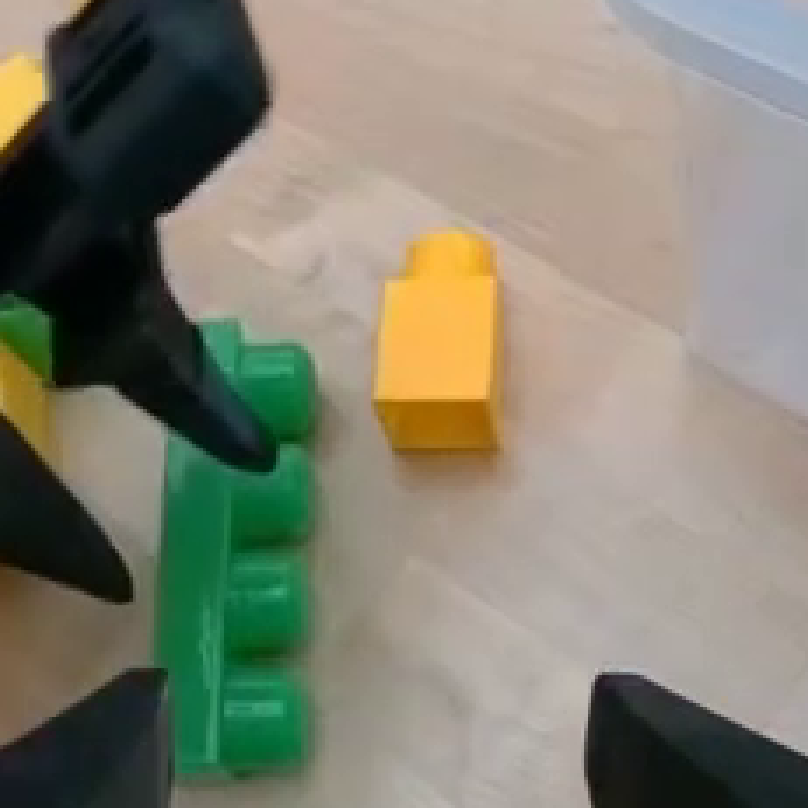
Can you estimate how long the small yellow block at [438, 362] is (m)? 0.060
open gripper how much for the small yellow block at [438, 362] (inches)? 1.2
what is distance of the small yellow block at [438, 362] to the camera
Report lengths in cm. 29.9
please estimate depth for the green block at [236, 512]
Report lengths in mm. 307
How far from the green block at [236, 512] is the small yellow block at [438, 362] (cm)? 6.8
